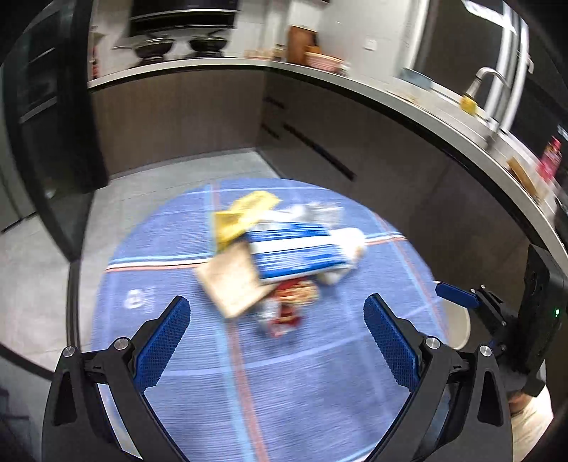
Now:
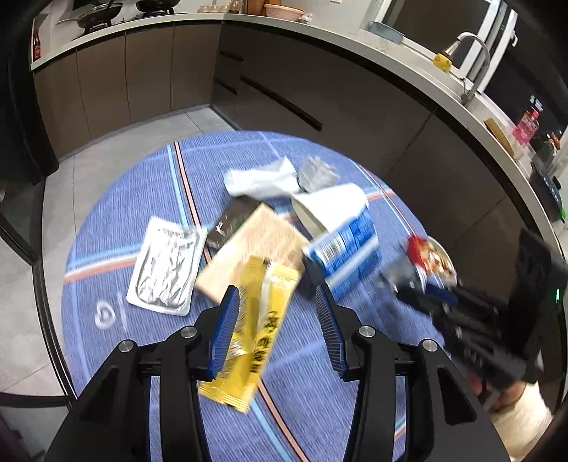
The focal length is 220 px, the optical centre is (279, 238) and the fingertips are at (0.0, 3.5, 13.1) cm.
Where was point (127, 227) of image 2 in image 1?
[166, 242]
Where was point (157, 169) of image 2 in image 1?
[198, 202]
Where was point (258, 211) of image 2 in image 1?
[263, 243]
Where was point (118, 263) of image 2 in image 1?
[154, 265]
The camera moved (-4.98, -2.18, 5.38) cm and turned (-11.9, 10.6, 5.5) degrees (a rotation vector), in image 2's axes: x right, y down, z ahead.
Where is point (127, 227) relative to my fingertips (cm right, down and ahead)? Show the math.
In image 1: (166, 242)
Lens distortion: too large to triangulate
Depth ≈ 21.4 cm
Right of the camera ≈ -18.0 cm
Down from the camera ≈ -1.3 cm
From the fingertips = (right, down, depth) - fingertips = (-18.0, -1.3, 21.4) - (0.0, 3.5, 13.1) = (-18.0, -4.8, 8.3) cm
Between the fingers? no
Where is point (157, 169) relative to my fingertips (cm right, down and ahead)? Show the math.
In image 1: (198, 202)
Lens distortion: too large to triangulate
Depth ≈ 26.8 cm
Right of the camera ≈ -17.6 cm
Down from the camera ≈ -9.8 cm
From the fingertips = (right, down, depth) - fingertips = (-17.6, -9.8, 26.8) - (0.0, 3.5, 13.1) = (-17.6, -13.3, 13.7) cm
Between the fingers? no
